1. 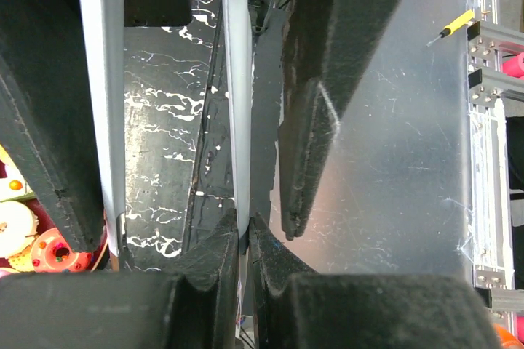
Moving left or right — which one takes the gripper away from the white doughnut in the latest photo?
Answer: right
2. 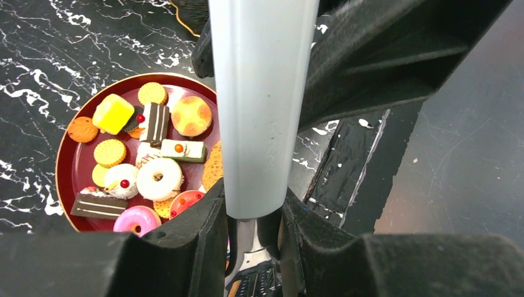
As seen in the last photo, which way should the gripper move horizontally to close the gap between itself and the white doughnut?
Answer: left
